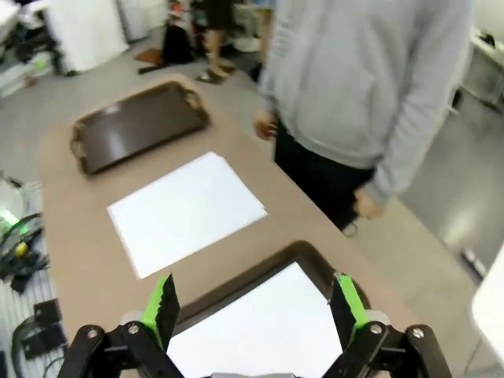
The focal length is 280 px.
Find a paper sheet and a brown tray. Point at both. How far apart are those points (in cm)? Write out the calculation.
Paper sheet: pixel (200, 204), depth ≈ 62.0 cm
Brown tray: pixel (300, 252), depth ≈ 53.1 cm
Difference in the image plane ≈ 22.5 cm
Depth difference = 62.0 - 53.1 = 8.9 cm
Distance = sqrt(difference in the image plane^2 + depth difference^2) = sqrt(22.5^2 + 8.9^2) = 24.2 cm
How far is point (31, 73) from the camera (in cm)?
288.6
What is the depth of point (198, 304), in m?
0.465
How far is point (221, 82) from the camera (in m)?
2.555
